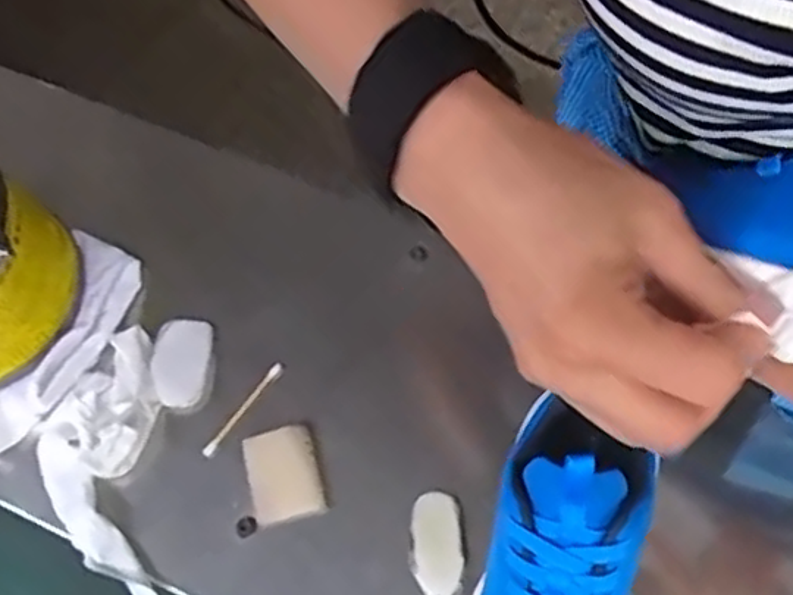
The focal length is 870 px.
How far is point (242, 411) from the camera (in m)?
0.538
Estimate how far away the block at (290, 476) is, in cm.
52.2
